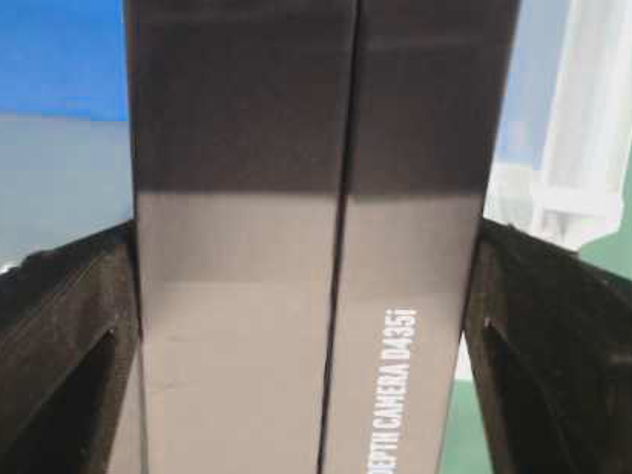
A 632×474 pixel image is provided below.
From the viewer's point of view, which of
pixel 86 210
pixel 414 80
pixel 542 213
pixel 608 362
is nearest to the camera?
pixel 608 362

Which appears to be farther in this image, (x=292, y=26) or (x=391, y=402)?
(x=391, y=402)

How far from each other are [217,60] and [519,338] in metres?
0.050

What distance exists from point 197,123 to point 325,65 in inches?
0.70

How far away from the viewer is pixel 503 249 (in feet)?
0.431

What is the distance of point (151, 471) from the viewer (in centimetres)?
16.4

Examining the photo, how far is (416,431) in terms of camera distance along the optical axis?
15.8 cm

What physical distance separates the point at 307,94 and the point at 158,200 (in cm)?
2.5

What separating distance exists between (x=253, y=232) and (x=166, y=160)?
0.053 feet

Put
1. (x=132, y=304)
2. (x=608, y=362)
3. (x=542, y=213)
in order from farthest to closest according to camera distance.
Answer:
(x=542, y=213)
(x=132, y=304)
(x=608, y=362)

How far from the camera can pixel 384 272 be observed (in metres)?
0.140

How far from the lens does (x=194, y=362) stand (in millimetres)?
151

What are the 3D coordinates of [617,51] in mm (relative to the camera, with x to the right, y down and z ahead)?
(80, -49, 264)

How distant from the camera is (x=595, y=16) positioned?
0.260 meters

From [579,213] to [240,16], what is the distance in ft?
0.621

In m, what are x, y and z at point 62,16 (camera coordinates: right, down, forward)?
(-0.107, -0.093, 0.417)

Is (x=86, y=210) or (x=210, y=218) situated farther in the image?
(x=86, y=210)

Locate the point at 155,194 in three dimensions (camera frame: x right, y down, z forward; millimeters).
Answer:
(-21, -6, 130)

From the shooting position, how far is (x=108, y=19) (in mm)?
415

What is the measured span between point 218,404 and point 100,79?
294 millimetres

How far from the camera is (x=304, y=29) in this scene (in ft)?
0.376

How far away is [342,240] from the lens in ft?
0.444

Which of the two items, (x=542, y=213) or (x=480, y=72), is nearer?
(x=480, y=72)
